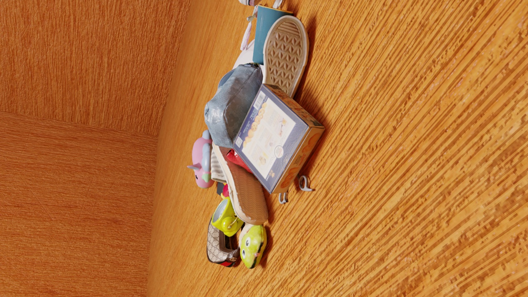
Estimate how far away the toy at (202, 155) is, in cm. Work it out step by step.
Edges: (204, 130), (207, 188)
Real span across the line of sight ≈ 18.3 cm
Apparent span = √((207 - 204)² + (188 - 130)²) = 58 px
Focal length ≈ 380 px
Distance from the camera = focal length × real span / apparent span = 380 × 18.3 / 58 = 119.9 cm
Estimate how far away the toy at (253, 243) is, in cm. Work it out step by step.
Edges: (253, 225), (250, 268)
Real span across the line of sight ≈ 9.2 cm
Apparent span = √((253 - 250)² + (268 - 225)²) = 43 px
Distance from the camera = focal length × real span / apparent span = 380 × 9.2 / 43 = 81.3 cm
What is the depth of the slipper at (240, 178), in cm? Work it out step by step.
Edges: (229, 148), (255, 225)
Real span across the line of sight ≈ 18.0 cm
Apparent span = √((255 - 229)² + (225 - 148)²) = 81 px
Distance from the camera = focal length × real span / apparent span = 380 × 18.0 / 81 = 84.4 cm
